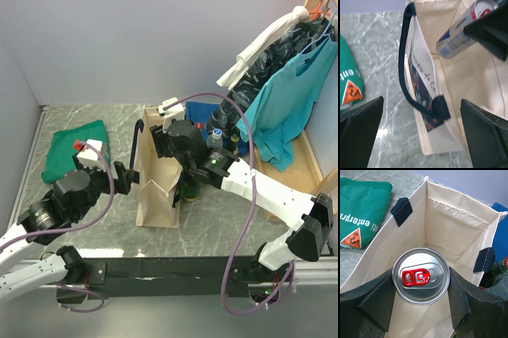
Operator: Tell me the sideways distance I'd have to cover to line up with the can near column 460, row 31. Don't use digits.
Robot: Right by fifty-nine millimetres
Operator: Does the end effector need a leftward or rightward shift to align with the navy handle near column 402, row 66?
Robot: Left
Operator: From the fingertips, how far forward (along the gripper axis) is the can near column 460, row 31? Don't use digits.
Robot: One hundred twenty-seven millimetres
Operator: Does the TCP fall short of the navy handle near column 402, row 66 after 200 millimetres along its heading?
Robot: No
